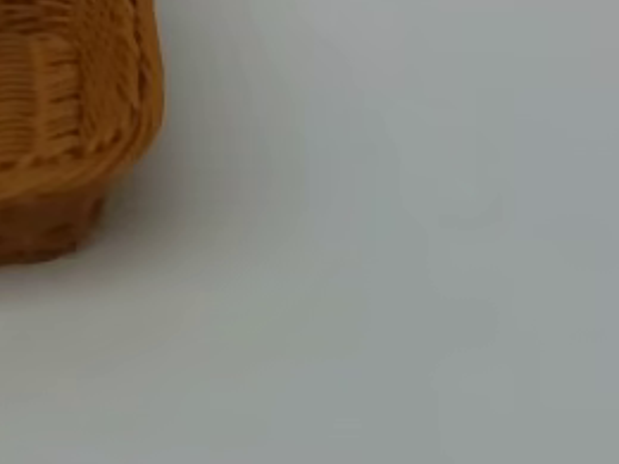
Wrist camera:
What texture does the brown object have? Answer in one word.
Woven

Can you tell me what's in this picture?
Part of a brown woven basket sits at the upper left on a plain, pale grey surface.

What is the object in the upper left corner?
A wicker basket

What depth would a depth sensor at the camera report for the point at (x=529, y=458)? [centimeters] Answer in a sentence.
The camera is 46.0 centimeters from the point at (x=529, y=458).

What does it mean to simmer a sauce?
Cook it gently just below boiling

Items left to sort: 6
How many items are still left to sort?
There are 6 items left to sort.

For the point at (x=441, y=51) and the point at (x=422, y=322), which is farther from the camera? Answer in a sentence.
That's the point at (x=441, y=51).

